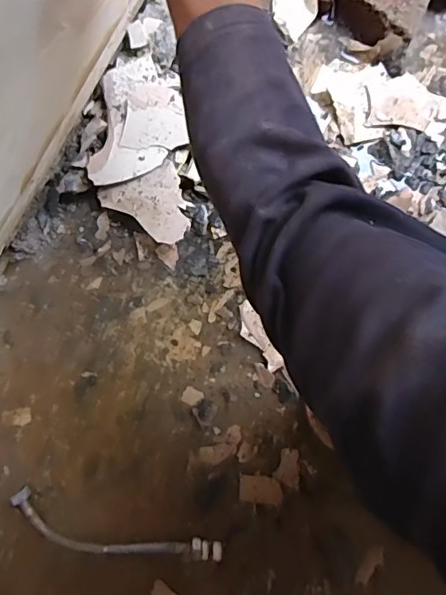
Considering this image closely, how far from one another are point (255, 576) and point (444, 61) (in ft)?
2.232

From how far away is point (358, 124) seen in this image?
59.5 centimetres

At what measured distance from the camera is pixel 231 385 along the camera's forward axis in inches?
22.09

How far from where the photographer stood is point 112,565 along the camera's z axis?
51.9cm

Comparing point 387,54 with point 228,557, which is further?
point 387,54

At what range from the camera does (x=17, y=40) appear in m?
0.339

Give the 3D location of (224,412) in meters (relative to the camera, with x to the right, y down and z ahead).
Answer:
(-0.001, 0.137, 0.555)

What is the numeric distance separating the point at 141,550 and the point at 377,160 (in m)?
0.545

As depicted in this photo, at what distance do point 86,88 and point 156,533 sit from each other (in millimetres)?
507

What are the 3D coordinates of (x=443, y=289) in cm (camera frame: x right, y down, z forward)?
(8.1, -0.3, 17.9)

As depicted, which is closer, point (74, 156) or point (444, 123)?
point (74, 156)

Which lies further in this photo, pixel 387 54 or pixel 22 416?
pixel 387 54

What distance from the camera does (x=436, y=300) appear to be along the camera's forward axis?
17.5cm

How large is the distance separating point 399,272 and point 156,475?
1.418 ft

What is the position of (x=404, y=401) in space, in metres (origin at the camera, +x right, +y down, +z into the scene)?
(0.060, 0.034, 0.161)

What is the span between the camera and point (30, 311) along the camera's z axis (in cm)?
54.1

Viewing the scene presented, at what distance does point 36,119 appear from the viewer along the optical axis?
0.428m

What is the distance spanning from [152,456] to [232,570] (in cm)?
15.3

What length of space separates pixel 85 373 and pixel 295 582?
1.103ft

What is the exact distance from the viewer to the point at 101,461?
528 mm

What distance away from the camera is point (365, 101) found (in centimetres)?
59.7
